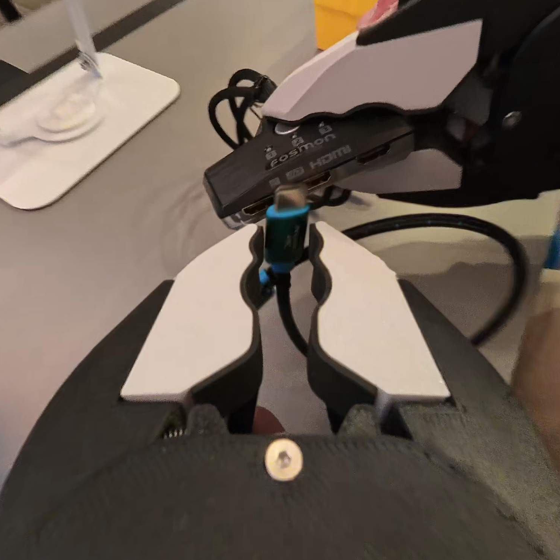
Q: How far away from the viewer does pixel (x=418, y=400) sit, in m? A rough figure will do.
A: 0.06 m
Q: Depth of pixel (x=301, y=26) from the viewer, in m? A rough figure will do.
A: 0.40 m
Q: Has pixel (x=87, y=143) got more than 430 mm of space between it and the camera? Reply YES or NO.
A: NO
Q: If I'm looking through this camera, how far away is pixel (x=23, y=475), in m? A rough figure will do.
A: 0.06 m
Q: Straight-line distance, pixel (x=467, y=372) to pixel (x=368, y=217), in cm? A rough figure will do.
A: 22 cm
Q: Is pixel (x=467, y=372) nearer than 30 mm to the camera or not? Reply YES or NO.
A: NO
